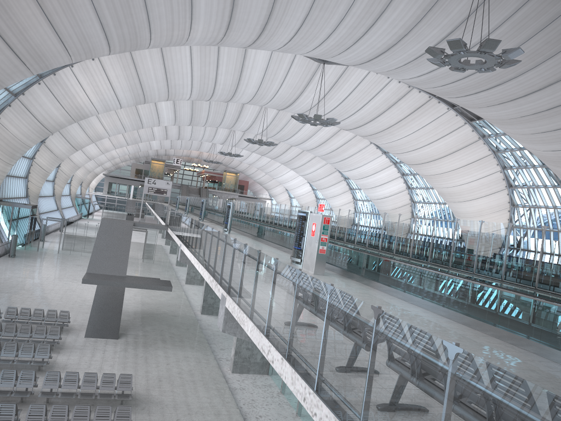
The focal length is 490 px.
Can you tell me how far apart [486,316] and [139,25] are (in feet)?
69.9

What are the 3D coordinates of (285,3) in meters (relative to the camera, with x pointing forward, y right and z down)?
(24.00, 0.26, -10.24)

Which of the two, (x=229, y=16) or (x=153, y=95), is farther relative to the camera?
(x=153, y=95)

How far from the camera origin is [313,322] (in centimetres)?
504

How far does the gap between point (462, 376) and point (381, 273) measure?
10.7 meters

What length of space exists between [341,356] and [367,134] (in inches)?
1869

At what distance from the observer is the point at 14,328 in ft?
62.2

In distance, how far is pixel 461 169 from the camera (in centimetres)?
4893

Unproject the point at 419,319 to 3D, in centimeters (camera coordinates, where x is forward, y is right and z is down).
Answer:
(958, 274, 215)

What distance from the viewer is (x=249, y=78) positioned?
41.3m

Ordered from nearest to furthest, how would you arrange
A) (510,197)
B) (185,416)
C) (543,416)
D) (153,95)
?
(543,416) < (185,416) < (153,95) < (510,197)

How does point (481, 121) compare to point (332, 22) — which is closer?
point (332, 22)

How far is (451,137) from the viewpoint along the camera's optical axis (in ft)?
151

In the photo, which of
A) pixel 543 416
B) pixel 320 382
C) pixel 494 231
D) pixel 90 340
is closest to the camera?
pixel 543 416

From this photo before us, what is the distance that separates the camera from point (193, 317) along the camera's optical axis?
27868 millimetres

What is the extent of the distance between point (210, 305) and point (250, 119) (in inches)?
1411

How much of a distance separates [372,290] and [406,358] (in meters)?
9.65

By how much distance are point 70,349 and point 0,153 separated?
2547cm

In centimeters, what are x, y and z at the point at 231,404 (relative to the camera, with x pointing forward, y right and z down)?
(1649, -166, 657)

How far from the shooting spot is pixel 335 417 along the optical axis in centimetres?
428

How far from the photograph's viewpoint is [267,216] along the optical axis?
3128 centimetres

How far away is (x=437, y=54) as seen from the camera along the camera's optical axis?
807 inches
